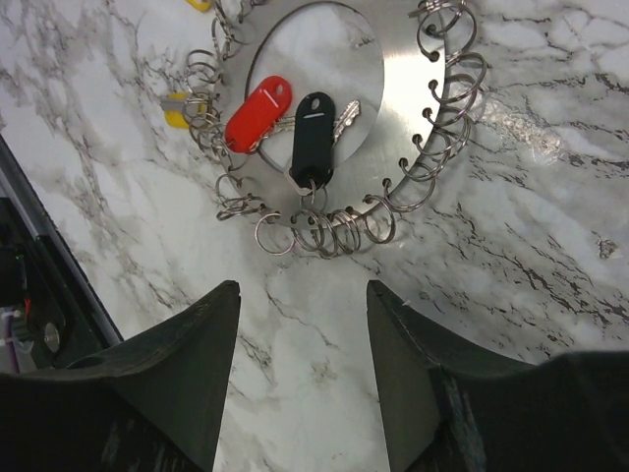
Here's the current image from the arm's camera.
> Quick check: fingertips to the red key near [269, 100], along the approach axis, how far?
approx. 10.8 cm
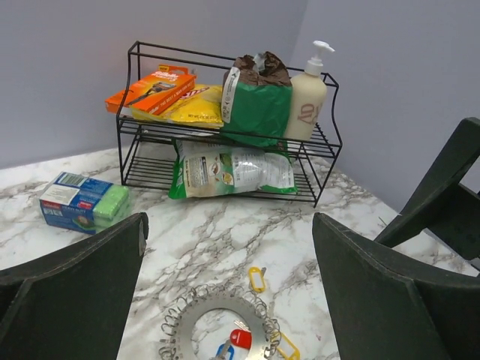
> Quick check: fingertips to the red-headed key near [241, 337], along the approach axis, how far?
approx. 1.7 cm
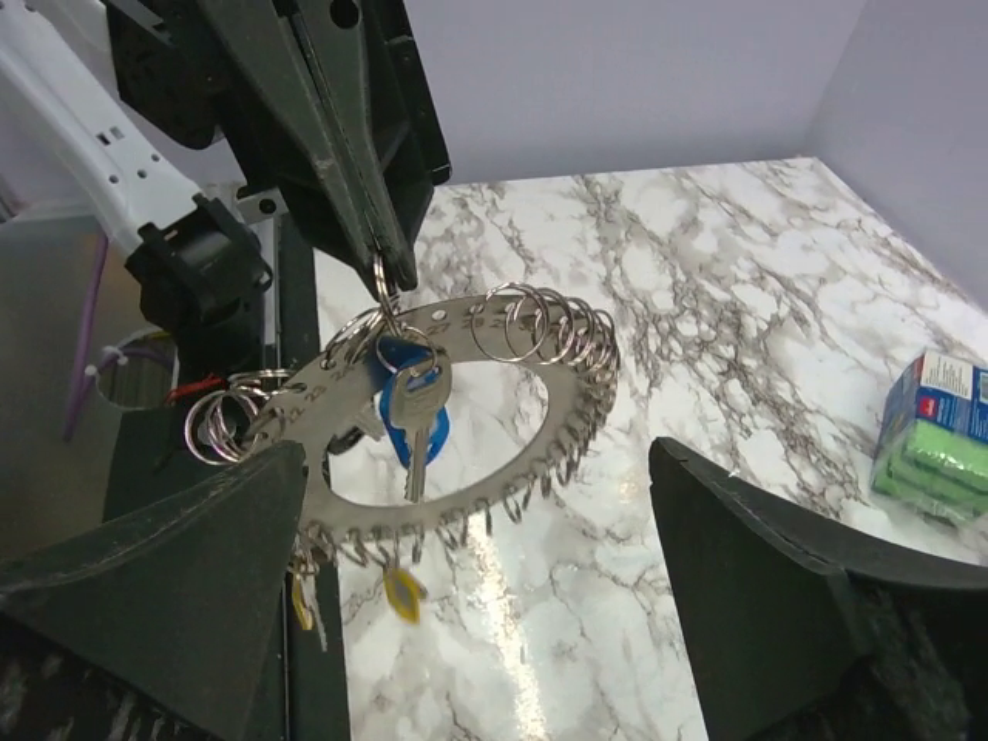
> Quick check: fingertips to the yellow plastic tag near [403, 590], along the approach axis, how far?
approx. 7.5 cm
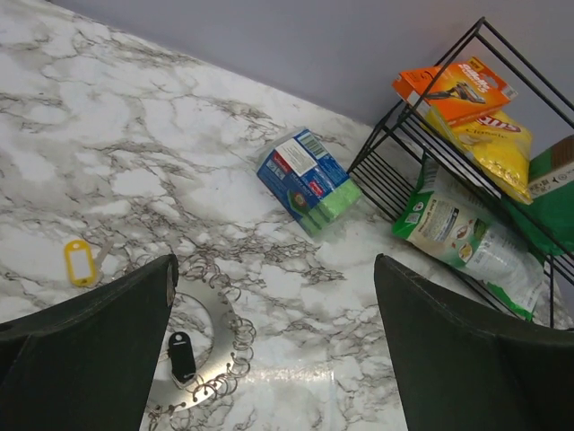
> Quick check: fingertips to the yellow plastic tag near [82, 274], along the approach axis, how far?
approx. 9.6 cm
